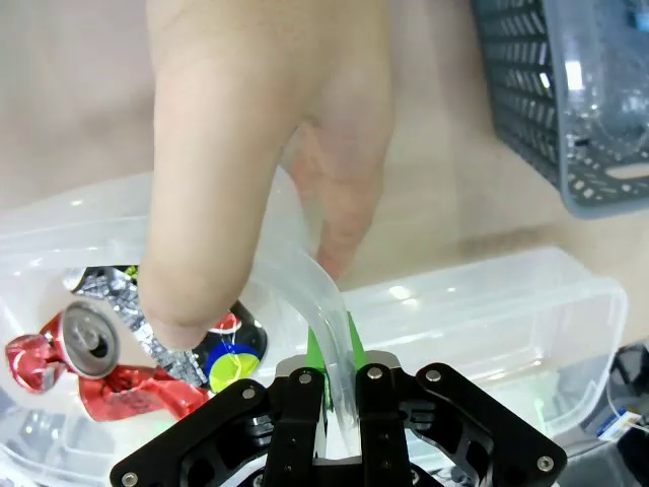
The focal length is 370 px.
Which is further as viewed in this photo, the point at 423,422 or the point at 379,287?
the point at 379,287

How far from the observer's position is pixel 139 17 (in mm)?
225

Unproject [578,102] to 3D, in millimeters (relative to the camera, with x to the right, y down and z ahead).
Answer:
(214, -125, 241)

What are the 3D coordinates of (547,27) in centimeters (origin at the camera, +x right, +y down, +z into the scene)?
(10.1, -10.1, 12.3)

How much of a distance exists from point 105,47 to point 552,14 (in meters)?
0.315

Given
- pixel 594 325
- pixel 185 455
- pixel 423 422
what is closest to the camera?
pixel 185 455

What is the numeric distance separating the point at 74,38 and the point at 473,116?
0.346m

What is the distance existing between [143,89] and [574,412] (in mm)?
531

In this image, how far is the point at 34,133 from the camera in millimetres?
270

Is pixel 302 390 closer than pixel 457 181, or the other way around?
pixel 302 390

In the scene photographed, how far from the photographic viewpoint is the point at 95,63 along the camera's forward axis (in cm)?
24.2

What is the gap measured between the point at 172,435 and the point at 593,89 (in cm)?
36.2

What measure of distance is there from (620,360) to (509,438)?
2072 mm

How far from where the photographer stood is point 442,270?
1.080 ft

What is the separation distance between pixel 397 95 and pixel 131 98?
215 mm

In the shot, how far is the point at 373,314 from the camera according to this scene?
13.65 inches

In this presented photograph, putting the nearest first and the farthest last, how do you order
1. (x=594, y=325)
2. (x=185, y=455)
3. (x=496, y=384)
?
(x=185, y=455), (x=594, y=325), (x=496, y=384)

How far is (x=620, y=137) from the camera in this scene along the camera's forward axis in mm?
226

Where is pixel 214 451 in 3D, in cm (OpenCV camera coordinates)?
(-3.1, 5.6, 8.9)

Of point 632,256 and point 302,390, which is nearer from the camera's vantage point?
point 302,390

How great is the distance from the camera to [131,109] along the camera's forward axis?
10.37 inches

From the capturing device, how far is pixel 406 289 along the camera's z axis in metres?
0.340

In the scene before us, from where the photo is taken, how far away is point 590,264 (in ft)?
1.051
